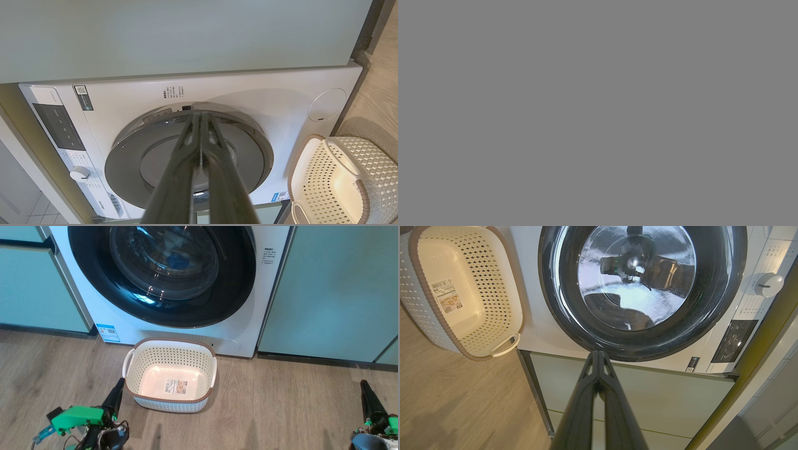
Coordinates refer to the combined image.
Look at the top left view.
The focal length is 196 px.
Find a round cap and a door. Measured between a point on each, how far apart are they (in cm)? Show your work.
Round cap: at (327, 105), depth ≈ 51.4 cm
Door: at (127, 158), depth ≈ 50.6 cm
Gap across the image ≈ 54.4 cm
Depth gap = 51.4 - 50.6 = 0.8 cm
Distance = √(gap across the image² + depth gap²) = √(54.4² + 0.8²) = 54.4 cm
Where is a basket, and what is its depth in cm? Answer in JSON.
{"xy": [384, 182], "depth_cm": 36.8}
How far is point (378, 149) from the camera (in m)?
0.45
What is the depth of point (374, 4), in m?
0.39
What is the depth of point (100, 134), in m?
0.47
